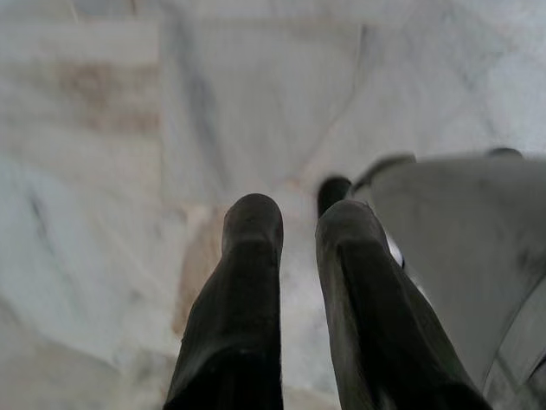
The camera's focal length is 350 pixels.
Range to the surface at (445, 21)? Report lengths in m. Roughly is fine. About 0.57 meters
Which is closer: the surface at (391, 33), the surface at (25, 193)? The surface at (391, 33)
What distance separates the surface at (114, 270) from the camera? Report lengths in m. Roughly is fine. About 0.67 meters
In three-dimensional space, how far apart are the surface at (445, 21) and the surface at (31, 208)? Report lengths in m. Roughly is fine. About 0.81 meters
what is distance of the surface at (86, 115) to the camera
Report lengths in m. Roughly is fine. About 0.63 meters
Depth to the surface at (138, 304), please. Report lengths in m. Roughly is fine. About 0.68 meters
